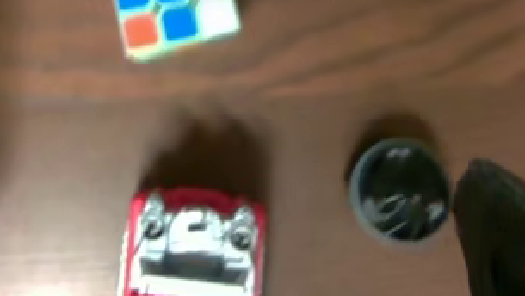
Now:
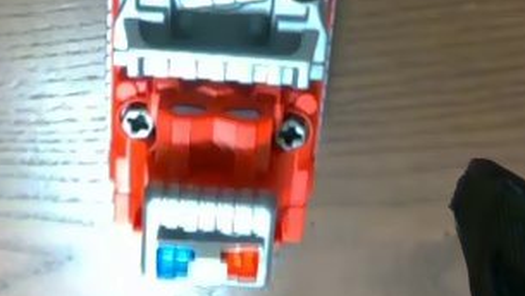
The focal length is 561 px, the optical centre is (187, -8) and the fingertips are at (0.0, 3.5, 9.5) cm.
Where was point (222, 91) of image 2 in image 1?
out of view
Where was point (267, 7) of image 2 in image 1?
[221, 253]
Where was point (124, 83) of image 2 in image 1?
out of view
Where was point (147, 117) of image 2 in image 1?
out of view
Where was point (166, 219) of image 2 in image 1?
out of view
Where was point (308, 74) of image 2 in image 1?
[243, 295]
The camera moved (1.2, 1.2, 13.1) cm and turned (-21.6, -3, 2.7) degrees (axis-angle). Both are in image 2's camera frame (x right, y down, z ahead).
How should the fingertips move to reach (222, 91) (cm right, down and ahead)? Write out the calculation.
Same point in image 1: out of view, so can't triangulate
Estimated depth ≈ 14.2 cm
Right of the camera = (x - centre x) × depth / focal length = (222 - 187) × 14.2 / 561 = 0.9 cm
Down from the camera = (y - centre y) × depth / focal length = (91 - (-8)) × 14.2 / 561 = 2.5 cm
Offset = (right, down, depth) - fingertips = (0.9, 2.5, 14.2) - (0.0, 3.5, 9.5) = (0.9, -1.0, 4.7) cm
Between the fingers? no
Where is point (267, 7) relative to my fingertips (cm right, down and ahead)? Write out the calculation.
Same point in image 1: (221, 253)
Lens distortion: small, but the shift is too small to rely on once the turn is undone
Estimated depth ≈ 13.9 cm
Right of the camera = (x - centre x) × depth / focal length = (267 - 187) × 13.9 / 561 = 2.0 cm
Down from the camera = (y - centre y) × depth / focal length = (7 - (-8)) × 13.9 / 561 = 0.4 cm
Offset = (right, down, depth) - fingertips = (2.0, 0.4, 13.9) - (0.0, 3.5, 9.5) = (2.0, -3.1, 4.4) cm
Between the fingers? no
